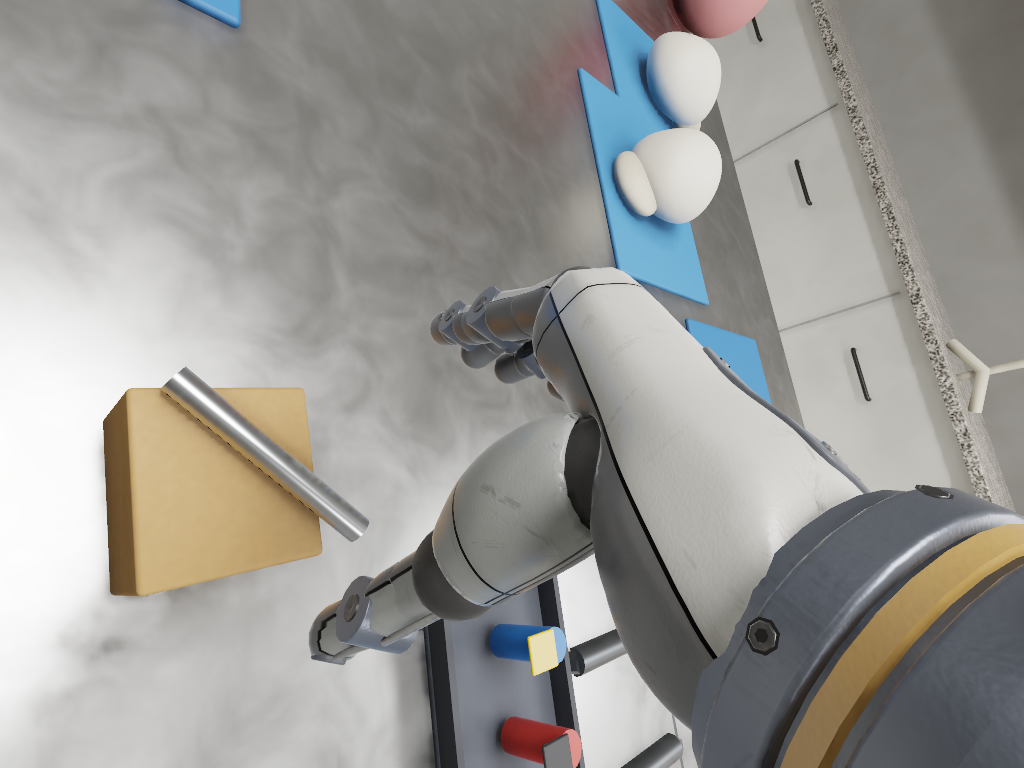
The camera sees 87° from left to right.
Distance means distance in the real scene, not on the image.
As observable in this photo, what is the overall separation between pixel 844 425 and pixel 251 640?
3.064m

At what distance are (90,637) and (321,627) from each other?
0.735 ft

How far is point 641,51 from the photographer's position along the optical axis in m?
1.064

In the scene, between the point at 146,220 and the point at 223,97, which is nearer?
the point at 146,220

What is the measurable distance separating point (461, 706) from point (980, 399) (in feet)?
9.857

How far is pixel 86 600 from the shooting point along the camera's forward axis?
287 mm

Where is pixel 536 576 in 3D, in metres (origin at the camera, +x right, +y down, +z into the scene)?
(0.005, 0.039, 0.108)

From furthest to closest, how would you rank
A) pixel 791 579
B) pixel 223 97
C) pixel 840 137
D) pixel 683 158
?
pixel 840 137, pixel 683 158, pixel 223 97, pixel 791 579

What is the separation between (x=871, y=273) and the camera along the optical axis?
2.722 m

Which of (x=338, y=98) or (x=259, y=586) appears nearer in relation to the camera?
(x=259, y=586)

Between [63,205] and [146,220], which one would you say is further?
[146,220]

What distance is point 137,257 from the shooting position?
0.348 meters

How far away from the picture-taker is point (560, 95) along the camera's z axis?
0.801 m

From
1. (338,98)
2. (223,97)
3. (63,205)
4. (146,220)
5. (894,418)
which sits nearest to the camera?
(63,205)

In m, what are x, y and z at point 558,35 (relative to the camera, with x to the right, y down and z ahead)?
(0.074, -0.551, 0.849)

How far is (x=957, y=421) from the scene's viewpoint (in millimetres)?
2347

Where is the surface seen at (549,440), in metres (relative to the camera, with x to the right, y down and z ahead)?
(0.007, 0.011, 0.101)

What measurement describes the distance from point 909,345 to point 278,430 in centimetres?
307.3

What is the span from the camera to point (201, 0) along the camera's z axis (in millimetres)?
420

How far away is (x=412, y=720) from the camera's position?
392 mm

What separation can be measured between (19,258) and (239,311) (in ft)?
0.386

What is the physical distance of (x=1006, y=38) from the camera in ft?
10.748

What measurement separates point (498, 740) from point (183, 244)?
440mm
